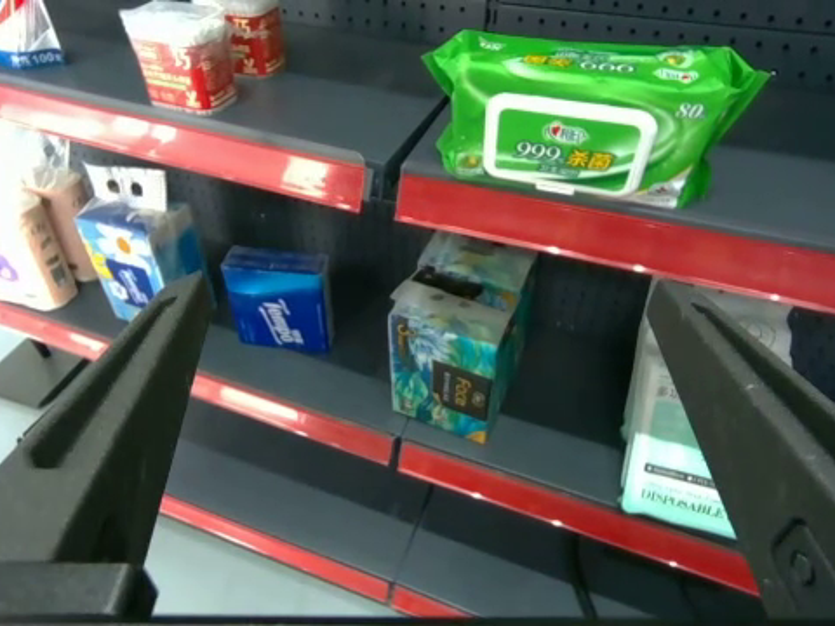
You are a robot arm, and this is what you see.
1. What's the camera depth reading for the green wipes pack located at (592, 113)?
38.4 cm or so.
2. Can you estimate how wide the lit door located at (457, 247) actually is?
I can't see the lit door here.
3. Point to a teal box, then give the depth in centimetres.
(456, 339), 63.6 cm
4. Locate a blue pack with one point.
(273, 299)
